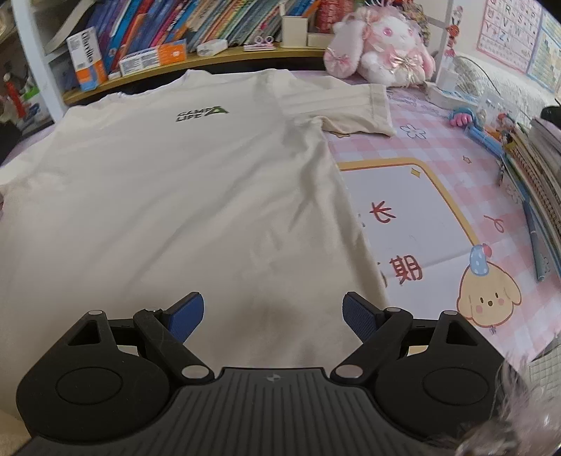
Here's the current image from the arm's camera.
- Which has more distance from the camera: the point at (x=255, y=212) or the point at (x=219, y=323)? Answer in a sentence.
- The farther one is the point at (x=255, y=212).
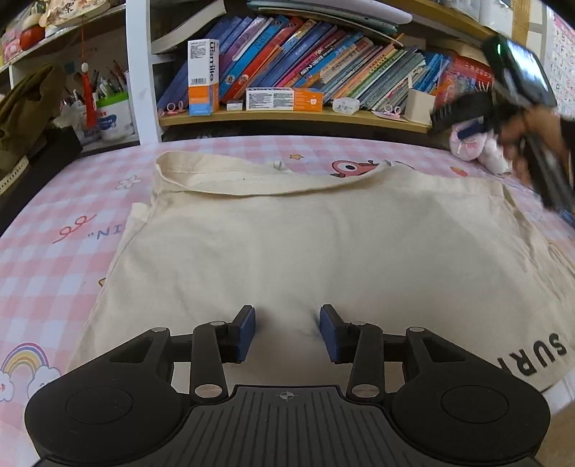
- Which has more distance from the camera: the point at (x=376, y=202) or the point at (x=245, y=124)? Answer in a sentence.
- The farther one is the point at (x=245, y=124).
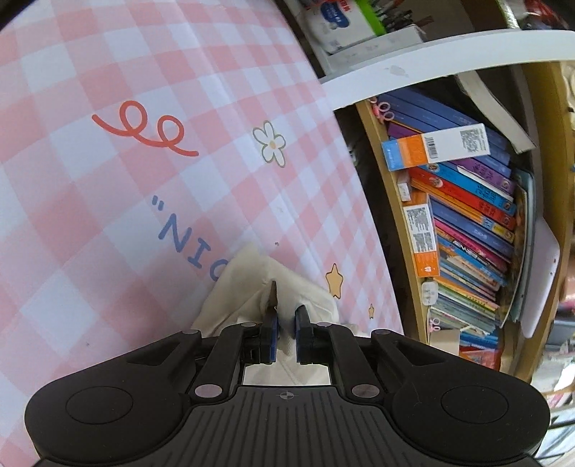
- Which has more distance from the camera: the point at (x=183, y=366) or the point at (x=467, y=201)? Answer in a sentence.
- The farther one is the point at (x=467, y=201).
